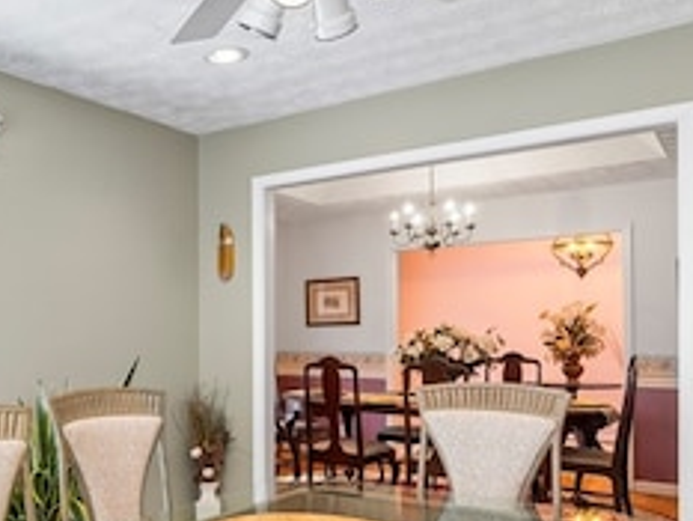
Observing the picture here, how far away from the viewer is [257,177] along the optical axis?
14.8 ft

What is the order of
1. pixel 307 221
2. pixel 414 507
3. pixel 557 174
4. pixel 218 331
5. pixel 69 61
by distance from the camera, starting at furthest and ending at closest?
pixel 307 221
pixel 557 174
pixel 218 331
pixel 69 61
pixel 414 507

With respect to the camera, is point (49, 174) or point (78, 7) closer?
point (78, 7)

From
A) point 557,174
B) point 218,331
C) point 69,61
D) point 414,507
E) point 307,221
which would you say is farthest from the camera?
point 307,221

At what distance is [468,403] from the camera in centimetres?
296

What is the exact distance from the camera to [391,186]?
6.99 m

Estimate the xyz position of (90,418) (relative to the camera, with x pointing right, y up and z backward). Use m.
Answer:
(-0.83, -0.52, -2.30)

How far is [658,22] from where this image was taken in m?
3.61

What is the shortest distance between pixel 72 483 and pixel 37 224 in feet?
4.54

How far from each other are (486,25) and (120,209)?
1928 mm

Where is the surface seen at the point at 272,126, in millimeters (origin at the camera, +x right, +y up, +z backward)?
(-478, 771, -4497)

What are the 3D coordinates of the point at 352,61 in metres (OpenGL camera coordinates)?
(-0.03, 0.89, -3.63)

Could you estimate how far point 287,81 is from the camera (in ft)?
12.6

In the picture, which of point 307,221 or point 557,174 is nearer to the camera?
point 557,174

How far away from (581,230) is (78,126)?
519 centimetres

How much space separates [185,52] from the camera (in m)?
3.25

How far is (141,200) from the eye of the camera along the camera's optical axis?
414 cm

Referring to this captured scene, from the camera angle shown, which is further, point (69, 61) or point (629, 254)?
point (629, 254)

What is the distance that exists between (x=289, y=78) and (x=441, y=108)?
76 cm

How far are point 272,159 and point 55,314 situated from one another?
1.63 meters

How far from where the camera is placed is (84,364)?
363 cm

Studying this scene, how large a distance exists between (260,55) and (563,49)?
4.31ft

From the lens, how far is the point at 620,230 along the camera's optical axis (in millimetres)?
7605
